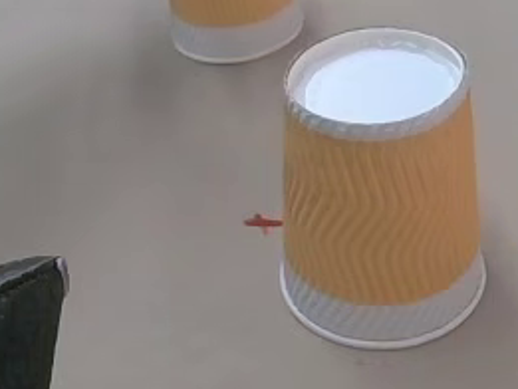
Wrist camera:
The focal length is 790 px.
Query: I'm curious how wide the cup at (x=384, y=270) is. In cm, please. Tell me briefly.
Result: Measured across, the cup at (x=384, y=270) comes to 5.8 centimeters.
Query: Report the longest visible dimension of the cup at (x=384, y=270). In cm, please. Tell me briefly.
Result: The span of the cup at (x=384, y=270) along its longest direction is 10.1 centimeters.
